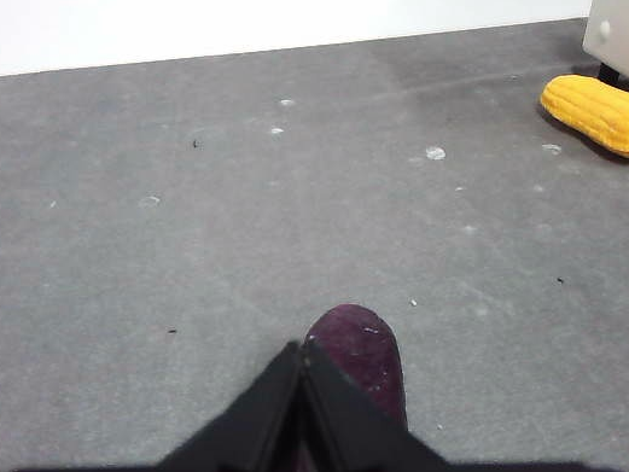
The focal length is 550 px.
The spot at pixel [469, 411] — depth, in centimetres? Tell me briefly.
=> Looks like 24.6 centimetres.
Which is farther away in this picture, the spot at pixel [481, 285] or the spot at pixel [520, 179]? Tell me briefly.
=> The spot at pixel [520, 179], by depth.
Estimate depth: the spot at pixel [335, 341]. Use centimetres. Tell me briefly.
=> About 22.8 centimetres.
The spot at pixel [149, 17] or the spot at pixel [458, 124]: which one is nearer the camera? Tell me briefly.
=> The closer one is the spot at pixel [458, 124].
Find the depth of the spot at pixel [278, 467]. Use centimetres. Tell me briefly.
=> Maybe 9.0 centimetres.
